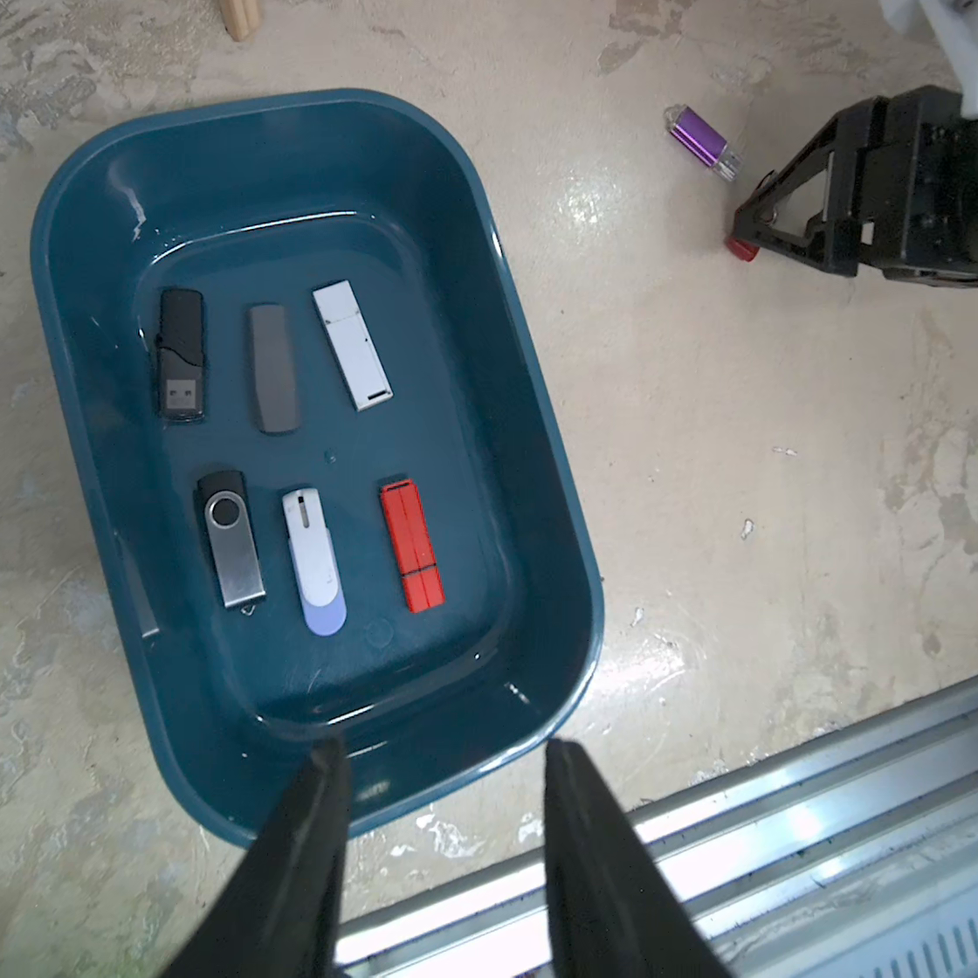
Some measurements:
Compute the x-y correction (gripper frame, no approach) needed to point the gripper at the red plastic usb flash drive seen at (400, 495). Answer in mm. 25 mm left; 55 mm down.
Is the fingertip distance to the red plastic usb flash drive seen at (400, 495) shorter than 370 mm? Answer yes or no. Yes.
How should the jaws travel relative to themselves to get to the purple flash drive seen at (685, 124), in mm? 133 mm right; 88 mm up; 318 mm forward.
